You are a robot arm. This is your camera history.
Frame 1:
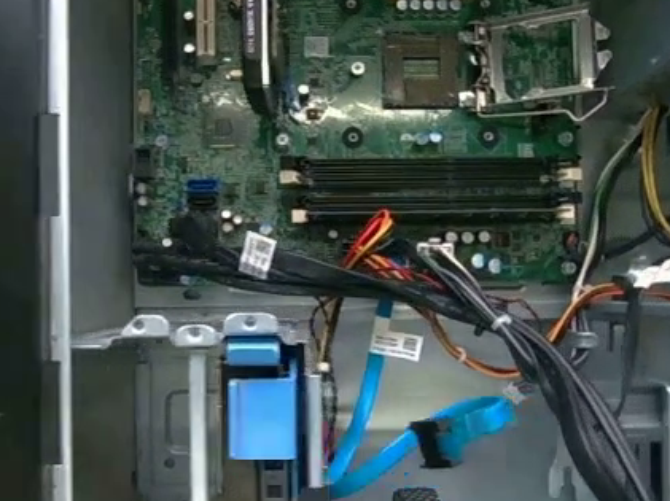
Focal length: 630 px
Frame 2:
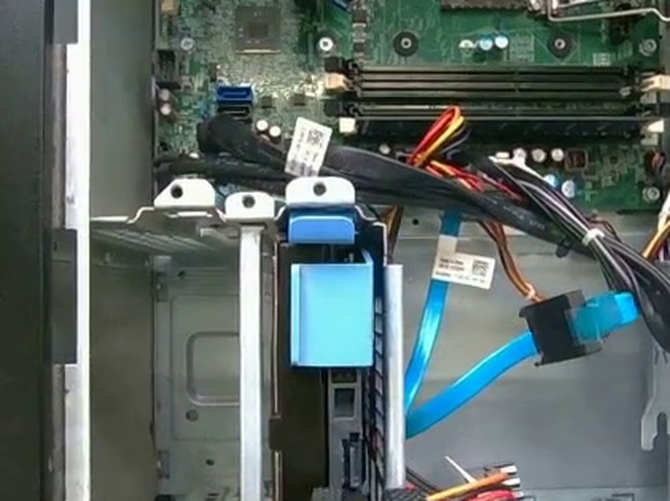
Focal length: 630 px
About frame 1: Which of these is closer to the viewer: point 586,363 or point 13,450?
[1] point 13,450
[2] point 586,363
1

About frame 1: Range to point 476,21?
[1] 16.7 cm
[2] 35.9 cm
2

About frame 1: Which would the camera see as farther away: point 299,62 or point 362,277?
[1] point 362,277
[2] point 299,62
2

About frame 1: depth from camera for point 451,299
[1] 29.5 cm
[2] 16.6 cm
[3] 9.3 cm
1

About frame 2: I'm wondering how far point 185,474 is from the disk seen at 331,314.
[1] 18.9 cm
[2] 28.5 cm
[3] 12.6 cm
1

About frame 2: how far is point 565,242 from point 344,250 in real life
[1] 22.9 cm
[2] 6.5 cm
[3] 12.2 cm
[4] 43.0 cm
3

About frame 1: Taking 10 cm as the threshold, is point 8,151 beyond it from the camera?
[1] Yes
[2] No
1

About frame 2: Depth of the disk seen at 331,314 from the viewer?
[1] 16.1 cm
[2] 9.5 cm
1

